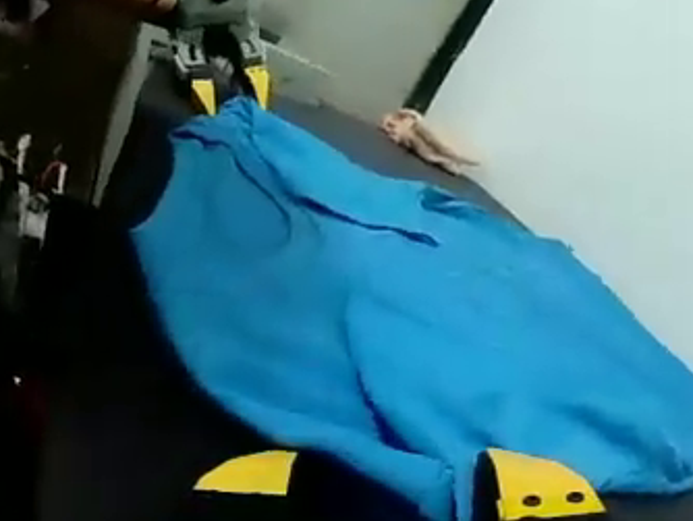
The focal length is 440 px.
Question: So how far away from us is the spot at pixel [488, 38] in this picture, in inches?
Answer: 40 in

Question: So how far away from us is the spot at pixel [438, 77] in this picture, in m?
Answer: 1.14 m

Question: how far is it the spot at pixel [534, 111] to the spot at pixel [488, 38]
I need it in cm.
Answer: 32 cm

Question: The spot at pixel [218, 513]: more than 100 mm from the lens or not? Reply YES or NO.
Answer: NO

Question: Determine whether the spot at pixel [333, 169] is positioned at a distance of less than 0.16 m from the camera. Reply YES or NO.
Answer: NO

